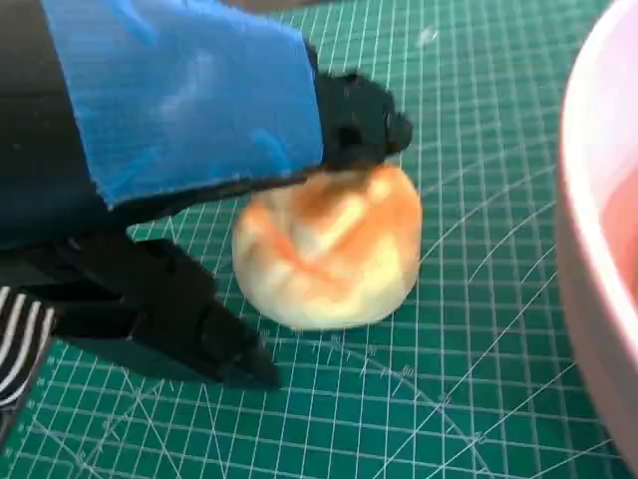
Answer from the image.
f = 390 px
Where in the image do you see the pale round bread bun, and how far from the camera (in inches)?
329,247, 5.4 inches
